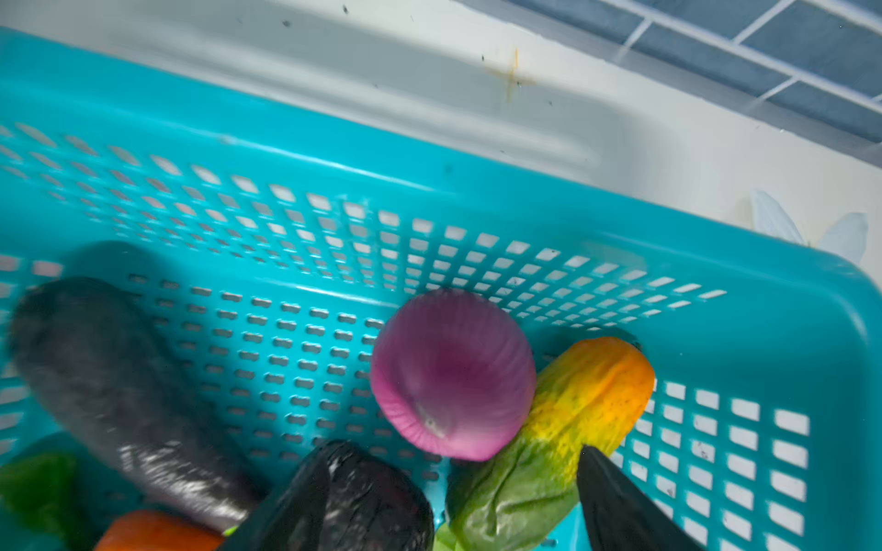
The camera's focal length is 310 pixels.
To stack the purple onion on top of the carrot, which way across the picture must the purple onion be moved, left or right? Return JSON. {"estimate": "left"}
Looking from the camera, should the label 'the purple onion is on the left of the carrot' be rejected? Return JSON. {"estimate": "yes"}
Calling sorted(objects, key=lambda o: o.y) on pixel coordinates with y pointing down, which is last, the carrot or the purple onion? Return JSON. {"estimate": "the carrot"}
